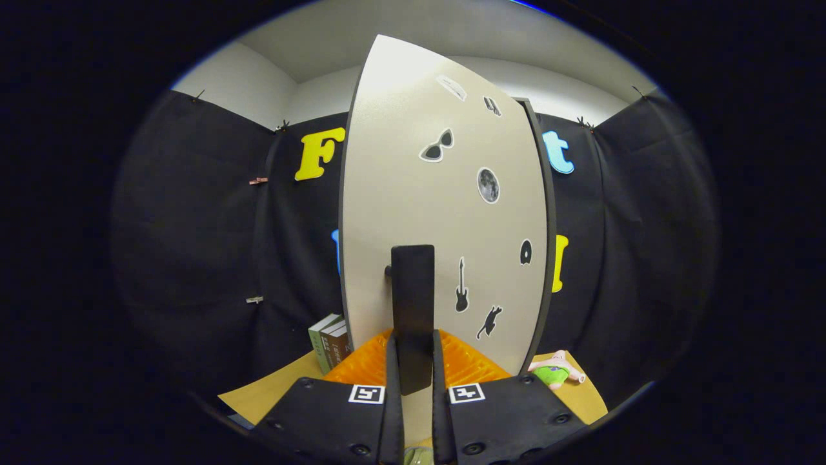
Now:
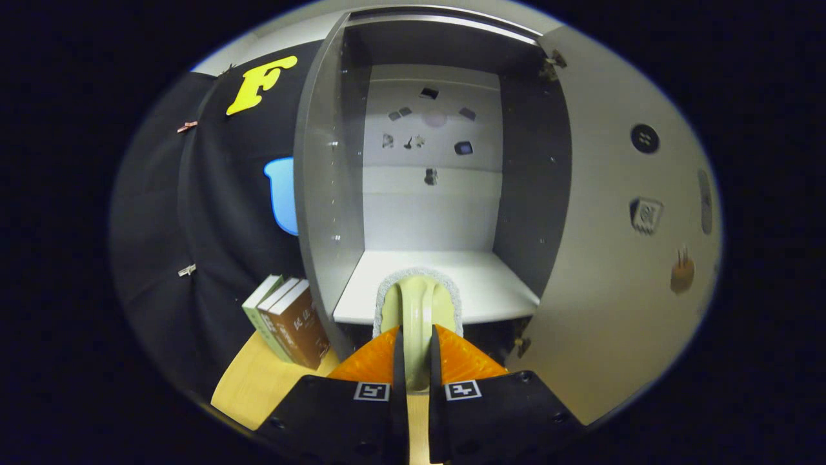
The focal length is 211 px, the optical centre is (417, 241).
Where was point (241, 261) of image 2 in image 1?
[305, 302]
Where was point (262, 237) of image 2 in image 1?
[328, 288]
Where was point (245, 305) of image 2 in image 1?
[310, 330]
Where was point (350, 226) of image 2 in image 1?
hidden
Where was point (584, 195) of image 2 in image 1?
[544, 261]
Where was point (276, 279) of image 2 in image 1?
[337, 316]
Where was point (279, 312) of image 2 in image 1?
[337, 336]
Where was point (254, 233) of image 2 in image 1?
[321, 281]
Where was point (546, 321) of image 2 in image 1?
[526, 357]
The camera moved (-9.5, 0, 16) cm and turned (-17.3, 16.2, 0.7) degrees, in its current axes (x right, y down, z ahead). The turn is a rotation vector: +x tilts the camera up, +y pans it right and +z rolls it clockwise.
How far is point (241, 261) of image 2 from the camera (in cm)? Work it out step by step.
Same point in image 1: (305, 302)
Lens distortion: too large to triangulate
Estimated depth: about 57.9 cm
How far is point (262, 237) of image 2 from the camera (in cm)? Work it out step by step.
Same point in image 1: (328, 288)
Lens distortion: too large to triangulate
Estimated depth: about 57.5 cm
